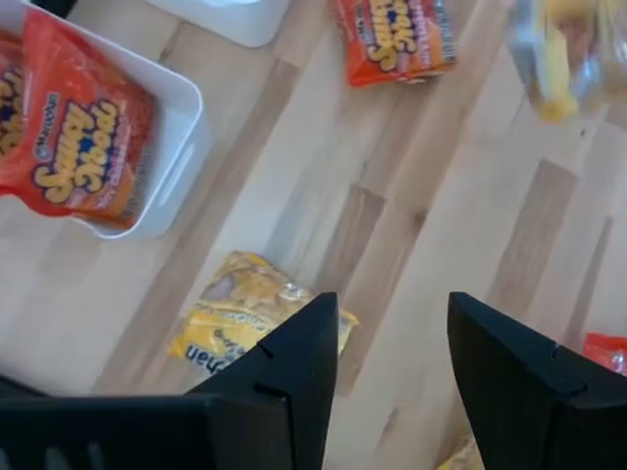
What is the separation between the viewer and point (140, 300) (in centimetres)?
40.1

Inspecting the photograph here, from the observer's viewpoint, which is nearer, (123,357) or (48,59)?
(48,59)

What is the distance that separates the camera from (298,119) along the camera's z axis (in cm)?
42.9

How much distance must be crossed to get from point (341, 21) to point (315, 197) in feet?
0.566

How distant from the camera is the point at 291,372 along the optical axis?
66mm

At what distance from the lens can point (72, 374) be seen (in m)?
0.390

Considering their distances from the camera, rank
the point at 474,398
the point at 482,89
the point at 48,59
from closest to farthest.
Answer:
1. the point at 474,398
2. the point at 48,59
3. the point at 482,89

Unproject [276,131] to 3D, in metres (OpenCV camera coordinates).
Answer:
(-0.036, -0.103, 0.427)

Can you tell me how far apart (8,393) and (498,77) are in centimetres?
55.1

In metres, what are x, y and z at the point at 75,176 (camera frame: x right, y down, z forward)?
(-0.179, -0.044, 0.336)

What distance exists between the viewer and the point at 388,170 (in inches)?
16.64

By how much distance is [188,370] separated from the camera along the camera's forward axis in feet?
1.286

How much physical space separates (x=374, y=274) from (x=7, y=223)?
1.111ft

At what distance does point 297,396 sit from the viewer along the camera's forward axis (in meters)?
0.064

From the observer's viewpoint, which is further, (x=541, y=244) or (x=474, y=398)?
(x=541, y=244)

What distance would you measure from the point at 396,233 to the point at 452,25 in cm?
23.9

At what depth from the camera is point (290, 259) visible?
1.339 feet
